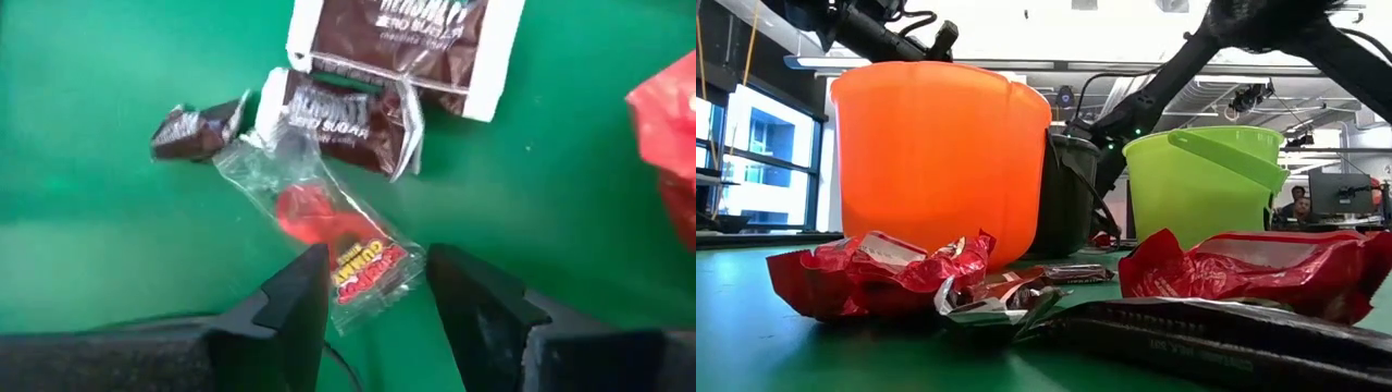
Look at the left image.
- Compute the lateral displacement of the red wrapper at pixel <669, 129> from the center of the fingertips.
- The left/right displacement of the red wrapper at pixel <669, 129> relative to the tool tip is 5.0 cm to the right.
